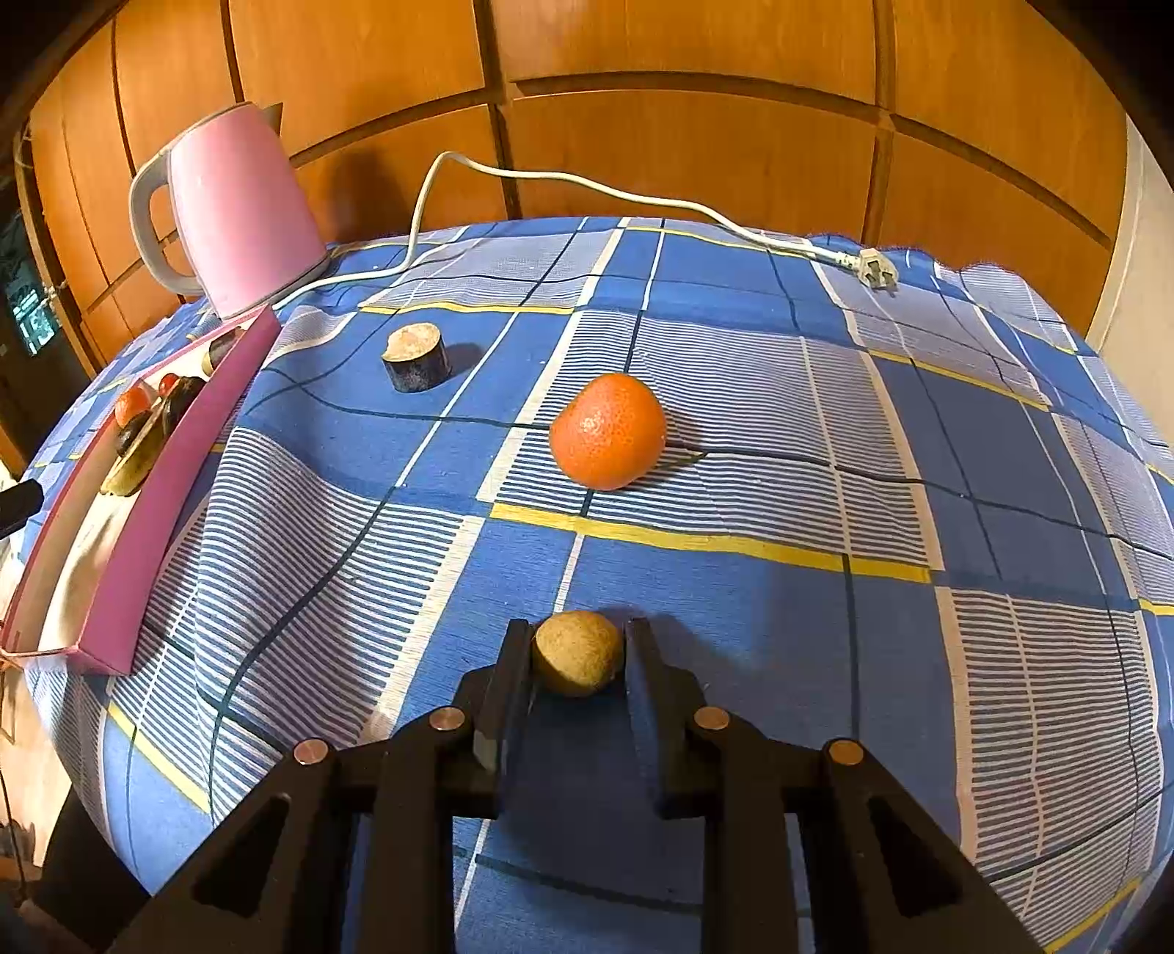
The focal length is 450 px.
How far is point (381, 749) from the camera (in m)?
0.07
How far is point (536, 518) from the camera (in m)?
0.16
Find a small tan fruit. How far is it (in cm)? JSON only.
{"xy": [578, 652], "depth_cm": 10.4}
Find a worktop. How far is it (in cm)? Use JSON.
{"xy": [770, 439], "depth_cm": 17.4}
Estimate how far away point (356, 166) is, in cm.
38.0
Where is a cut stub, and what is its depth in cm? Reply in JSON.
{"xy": [417, 358], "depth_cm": 20.0}
